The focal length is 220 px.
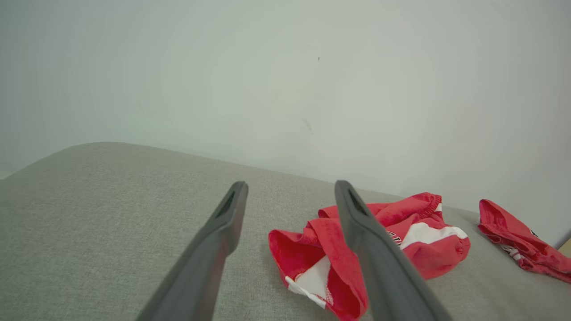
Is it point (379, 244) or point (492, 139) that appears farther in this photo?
point (492, 139)

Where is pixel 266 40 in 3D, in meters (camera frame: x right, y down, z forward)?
(-0.040, -0.265, 0.505)

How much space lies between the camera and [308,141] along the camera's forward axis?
618 millimetres

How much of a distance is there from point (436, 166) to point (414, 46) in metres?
0.381

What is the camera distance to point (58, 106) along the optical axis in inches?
20.18

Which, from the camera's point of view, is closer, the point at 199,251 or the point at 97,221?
the point at 199,251

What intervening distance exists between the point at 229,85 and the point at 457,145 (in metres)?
0.704

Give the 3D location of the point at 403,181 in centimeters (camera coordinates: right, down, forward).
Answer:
(38.5, 8.4, 71.1)

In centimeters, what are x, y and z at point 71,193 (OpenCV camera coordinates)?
(-25.2, 4.5, 25.2)

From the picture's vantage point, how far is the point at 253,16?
484 mm

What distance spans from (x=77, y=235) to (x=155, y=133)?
1.338 ft

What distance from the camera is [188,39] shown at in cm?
48.8

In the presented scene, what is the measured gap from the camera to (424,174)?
0.710 m

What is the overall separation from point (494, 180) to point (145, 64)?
1.132 metres

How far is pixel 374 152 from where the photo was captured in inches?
25.83

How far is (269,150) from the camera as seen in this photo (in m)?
0.616

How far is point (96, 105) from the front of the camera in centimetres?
52.3

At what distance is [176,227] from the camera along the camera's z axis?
24.1 cm

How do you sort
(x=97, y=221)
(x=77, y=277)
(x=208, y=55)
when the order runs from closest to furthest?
(x=77, y=277) < (x=97, y=221) < (x=208, y=55)

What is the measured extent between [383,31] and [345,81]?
143mm

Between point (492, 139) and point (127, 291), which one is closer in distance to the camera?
point (127, 291)

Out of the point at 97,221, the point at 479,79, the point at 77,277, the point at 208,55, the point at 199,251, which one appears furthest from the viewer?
the point at 479,79

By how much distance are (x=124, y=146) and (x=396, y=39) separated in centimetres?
64.8
